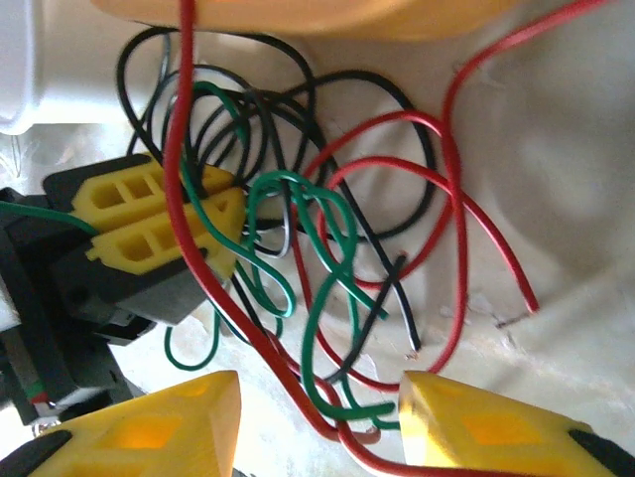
Prompt: For this image, is the camera closer to pixel (193, 160) or not, when compared with pixel (252, 294)? Answer yes or no.
Response: Yes.

Prompt: Say which is nearer to the lens: pixel (207, 386) or pixel (438, 172).
Response: Pixel (207, 386), I think.

Prompt: Can you measure pixel (252, 294) to pixel (438, 172)?
Response: Around 10.0 cm, point to point.

Prompt: Which sits closer to the camera, pixel (417, 309) or pixel (225, 456), in this frame?
Response: Looks like pixel (225, 456).

Prompt: Where along the depth axis is pixel (514, 390), counting from the camera?
Response: I'd say 12.6 cm.

Prompt: Please estimate how far pixel (417, 309) lies from pixel (193, 160).
Response: approx 10.6 cm

Prompt: Give an estimate of the distance between pixel (225, 456) and pixel (514, 390).
Response: Around 9.5 cm, point to point.

